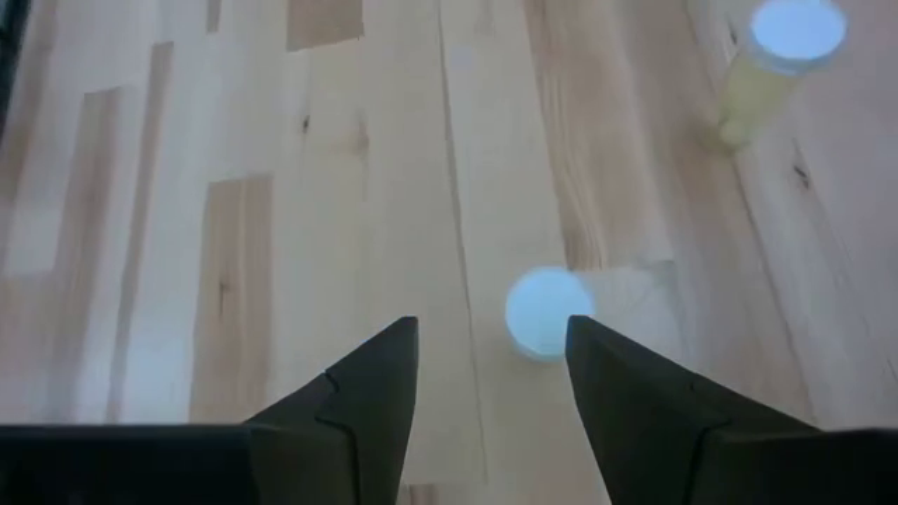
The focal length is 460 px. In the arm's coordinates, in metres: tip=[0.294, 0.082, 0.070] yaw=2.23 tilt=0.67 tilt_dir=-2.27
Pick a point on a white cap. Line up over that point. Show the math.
White cap: at (800, 27)
Spot straight below the gripper: (510, 357)
Offset right in the image ≈ 0.100 m
Offset up in the image ≈ 0.097 m
Image right, in the arm's axes = (cos(yaw), sin(yaw)) = (cos(2.23), sin(2.23)) = (-0.612, 0.790)
Image up, in the arm's axes = (-sin(yaw), cos(yaw)) = (-0.790, -0.612)
Move = offset right × image right + offset up × image up = 0.100 × (-0.612, 0.790) + 0.097 × (-0.790, -0.612) = (-0.138, 0.020) m
Target = tip + move = (0.294, 0.082) + (-0.138, 0.020) = (0.156, 0.102) m
Distance to move = √((-0.138)² + 0.020²) = 0.139 m
Already lined up (within 0.02 m)? 0.139 ≥ 0.02, so no
